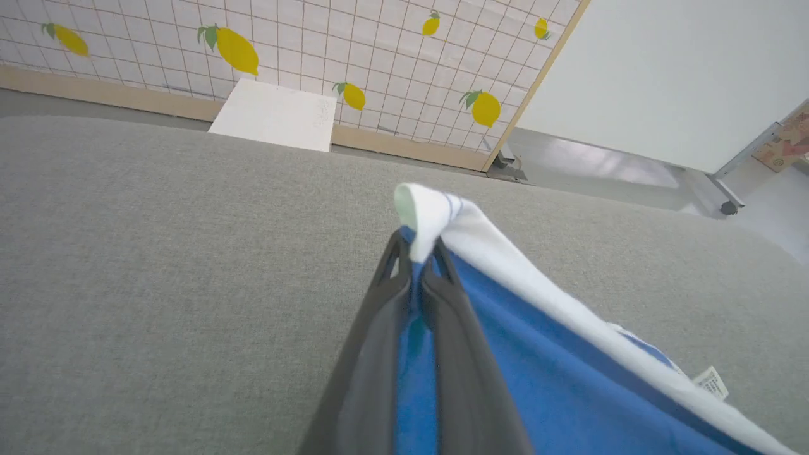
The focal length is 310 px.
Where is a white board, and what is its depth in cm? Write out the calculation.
Location: (273, 114)
Edges: (224, 105), (333, 124)
Size in the image = sqrt((333 - 224)^2 + (124 - 105)^2) = 111 px
Real size: about 21.8 cm
Depth = focal length * real size / size in the image = 310 * 21.8 / 111 = 60.9 cm
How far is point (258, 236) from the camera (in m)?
0.206
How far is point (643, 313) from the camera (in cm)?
25.5
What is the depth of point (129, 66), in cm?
63.6
